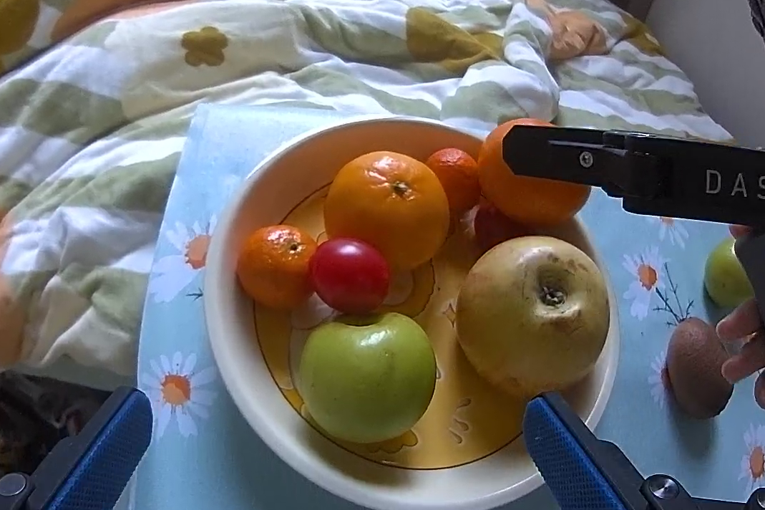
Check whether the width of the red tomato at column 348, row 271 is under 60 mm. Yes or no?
Yes
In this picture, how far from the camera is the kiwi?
198 mm
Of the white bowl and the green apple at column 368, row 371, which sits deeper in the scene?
The white bowl
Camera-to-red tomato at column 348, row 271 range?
169 mm
